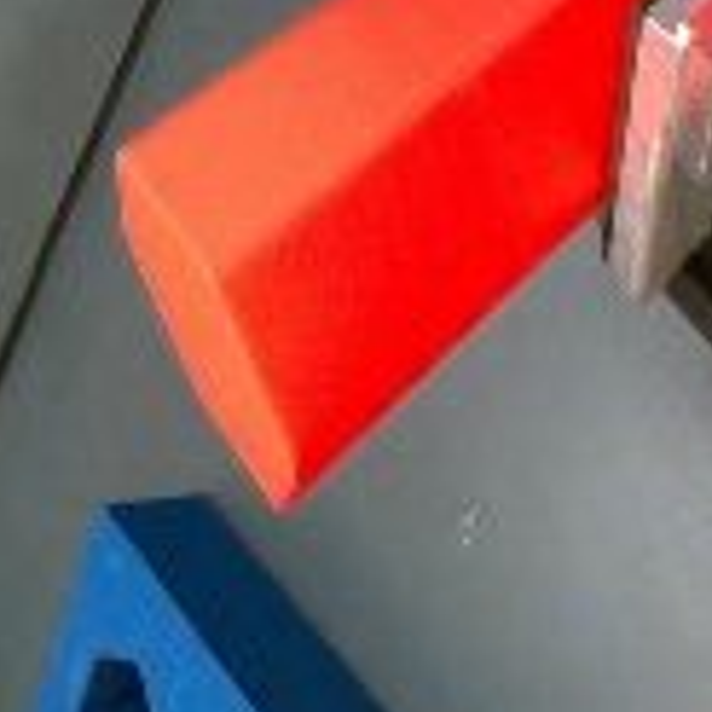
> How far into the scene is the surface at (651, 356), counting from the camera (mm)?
273 millimetres
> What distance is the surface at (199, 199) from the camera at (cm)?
10.7 centimetres
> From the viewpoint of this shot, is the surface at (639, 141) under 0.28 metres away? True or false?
true
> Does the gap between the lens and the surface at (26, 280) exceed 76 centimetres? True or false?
false
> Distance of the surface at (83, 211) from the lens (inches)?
17.5 inches
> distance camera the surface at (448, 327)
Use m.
0.121 metres
